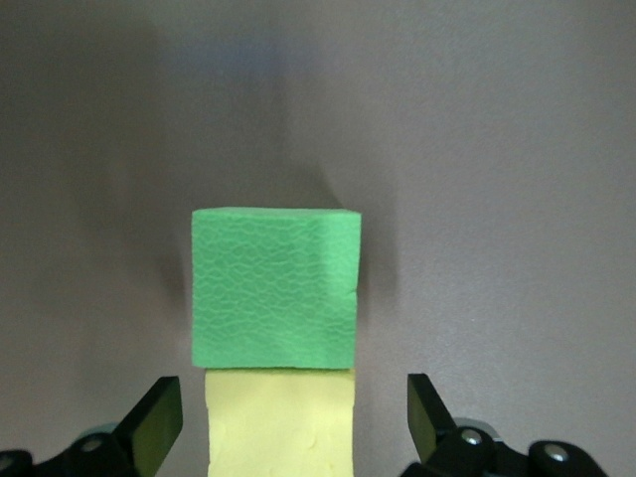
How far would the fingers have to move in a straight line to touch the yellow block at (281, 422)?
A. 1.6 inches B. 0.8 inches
B.
